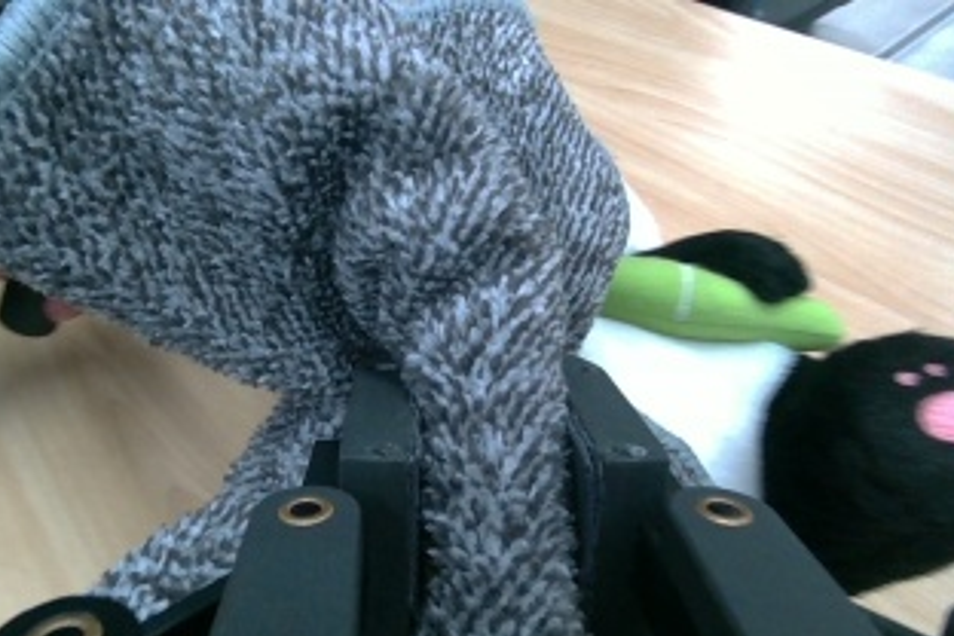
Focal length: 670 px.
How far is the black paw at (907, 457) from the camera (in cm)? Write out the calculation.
Real size ≈ 4.4 cm
Edges: (871, 341), (941, 566)
Size in pixels = √((941 − 871)² + (566 − 341)²) = 236 px
Distance = focal length × real size / size in pixels = 670 × 4.4 / 236 = 12.5 cm
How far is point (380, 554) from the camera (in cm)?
7.5
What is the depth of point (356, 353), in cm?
9.7
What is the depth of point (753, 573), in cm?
6.1
